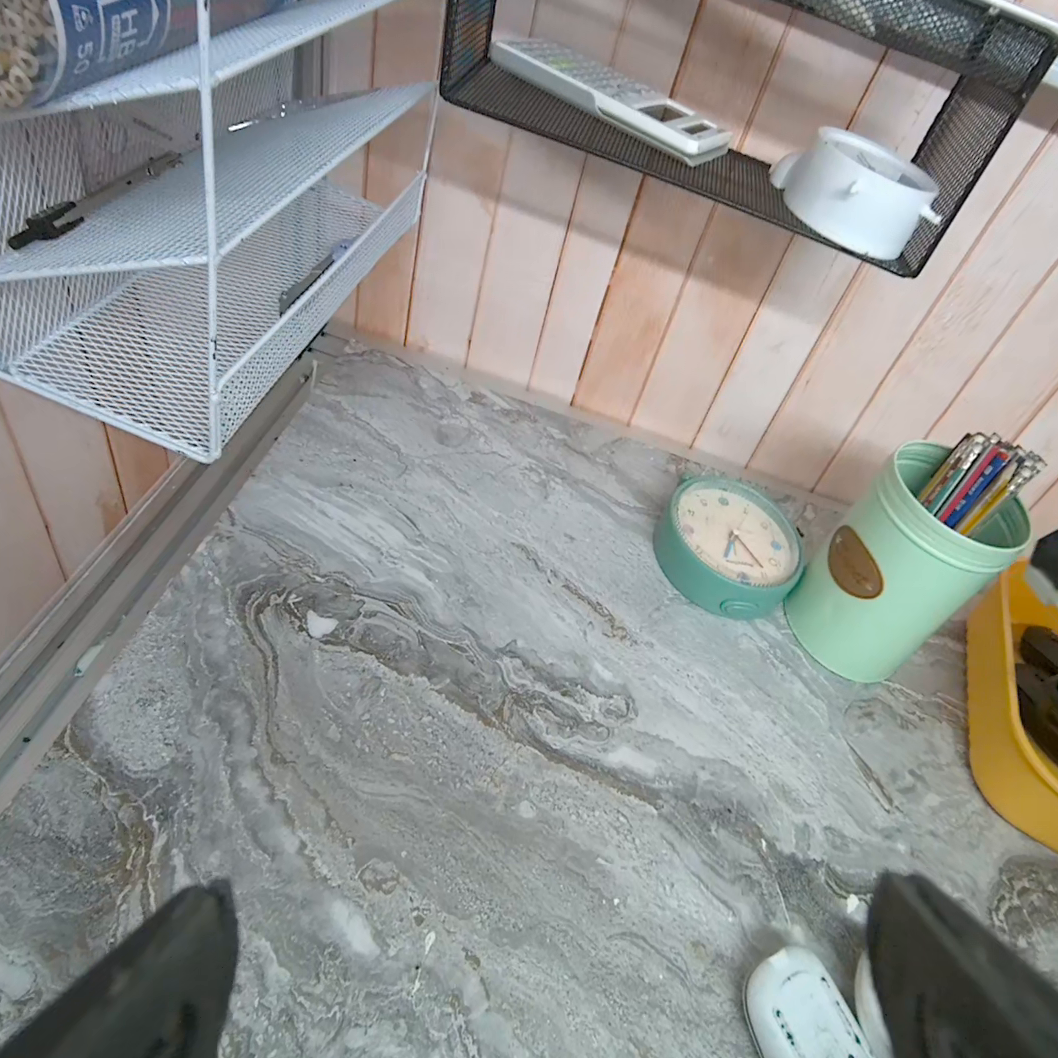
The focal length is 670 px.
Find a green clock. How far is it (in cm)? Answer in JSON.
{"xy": [725, 535], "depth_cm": 55.6}
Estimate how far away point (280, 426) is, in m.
0.56
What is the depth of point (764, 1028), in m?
0.35
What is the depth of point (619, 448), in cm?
64.5
